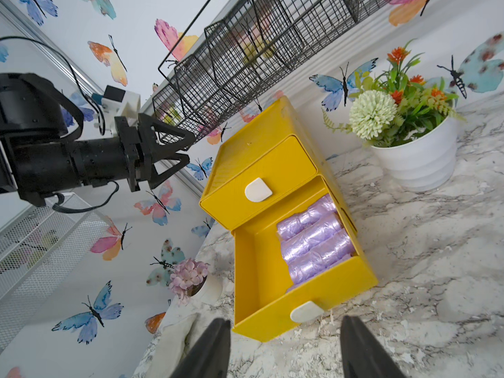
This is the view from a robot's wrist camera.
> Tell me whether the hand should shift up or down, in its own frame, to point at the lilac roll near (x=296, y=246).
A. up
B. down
B
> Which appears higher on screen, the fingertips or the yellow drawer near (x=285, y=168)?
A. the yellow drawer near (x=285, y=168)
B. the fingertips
A
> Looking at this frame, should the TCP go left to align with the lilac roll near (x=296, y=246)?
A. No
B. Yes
A
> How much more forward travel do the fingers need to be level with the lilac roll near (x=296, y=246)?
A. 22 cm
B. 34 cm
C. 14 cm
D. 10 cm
A
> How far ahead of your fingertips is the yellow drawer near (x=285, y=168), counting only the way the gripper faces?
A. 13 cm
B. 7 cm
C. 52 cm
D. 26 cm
D
